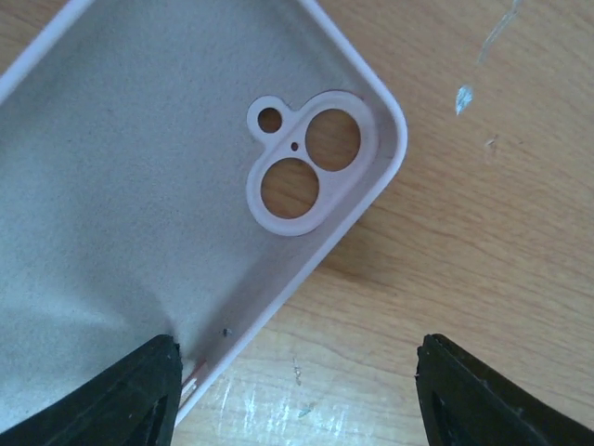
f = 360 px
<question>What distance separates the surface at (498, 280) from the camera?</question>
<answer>~123 mm</answer>
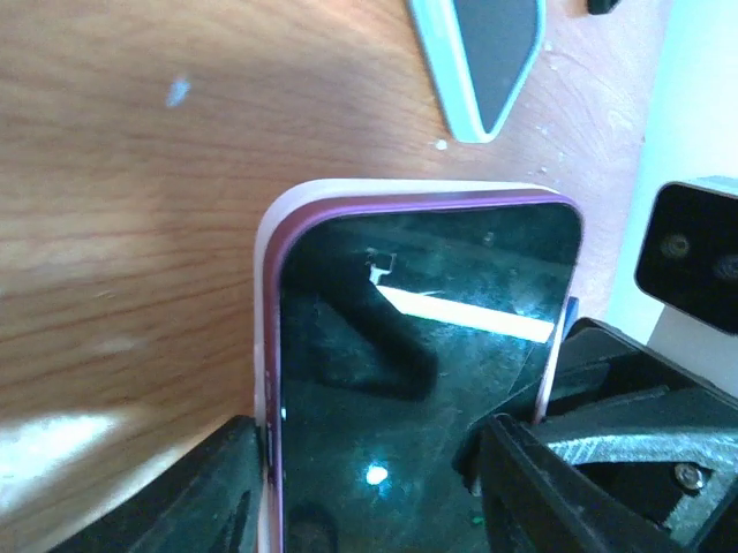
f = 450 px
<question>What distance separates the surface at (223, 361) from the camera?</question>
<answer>~102 mm</answer>
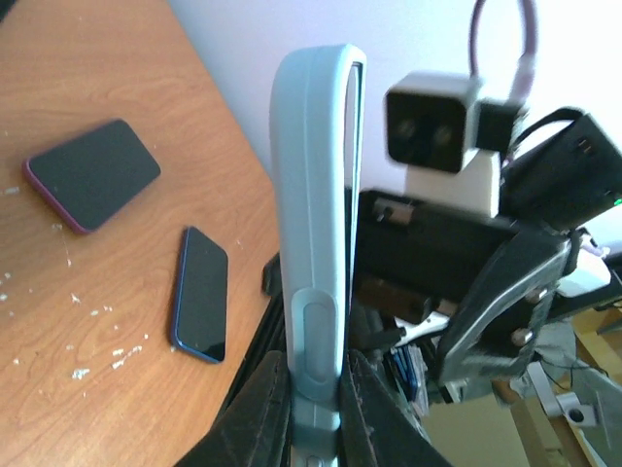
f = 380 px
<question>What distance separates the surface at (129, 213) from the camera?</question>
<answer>~366 mm</answer>
